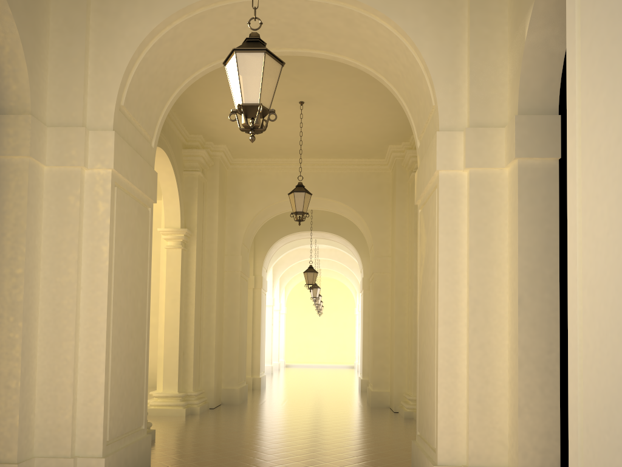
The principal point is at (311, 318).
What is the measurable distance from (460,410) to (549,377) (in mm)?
944

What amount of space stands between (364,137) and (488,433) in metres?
9.08

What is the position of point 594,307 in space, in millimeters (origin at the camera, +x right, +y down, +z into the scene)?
(1244, -46, 2335)

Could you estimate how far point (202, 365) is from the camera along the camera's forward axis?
13.3 m

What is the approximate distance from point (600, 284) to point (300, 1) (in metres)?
5.38

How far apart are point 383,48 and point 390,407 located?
929cm

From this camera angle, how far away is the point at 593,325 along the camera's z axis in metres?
2.34

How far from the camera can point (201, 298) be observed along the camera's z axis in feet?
43.2

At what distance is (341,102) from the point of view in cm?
1087

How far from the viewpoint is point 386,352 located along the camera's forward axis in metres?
14.1

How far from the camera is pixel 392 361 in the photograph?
13.7 m

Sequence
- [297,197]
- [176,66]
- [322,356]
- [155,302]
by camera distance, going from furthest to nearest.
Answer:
[322,356], [155,302], [297,197], [176,66]

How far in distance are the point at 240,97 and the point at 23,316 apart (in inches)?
126

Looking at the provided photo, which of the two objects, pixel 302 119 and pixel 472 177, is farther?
pixel 302 119

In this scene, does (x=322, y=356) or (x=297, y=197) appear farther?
(x=322, y=356)

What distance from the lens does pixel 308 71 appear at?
9.65 metres

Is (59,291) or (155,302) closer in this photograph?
(59,291)

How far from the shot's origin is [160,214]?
19.1 m

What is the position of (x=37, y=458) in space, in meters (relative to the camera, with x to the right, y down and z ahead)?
(-2.90, 1.48, 5.64)

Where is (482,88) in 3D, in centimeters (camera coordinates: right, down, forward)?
(183, -246, 569)

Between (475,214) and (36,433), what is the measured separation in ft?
17.2

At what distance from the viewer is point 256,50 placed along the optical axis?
13.4 feet

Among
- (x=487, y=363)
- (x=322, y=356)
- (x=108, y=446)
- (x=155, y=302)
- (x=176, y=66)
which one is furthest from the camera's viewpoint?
(x=322, y=356)
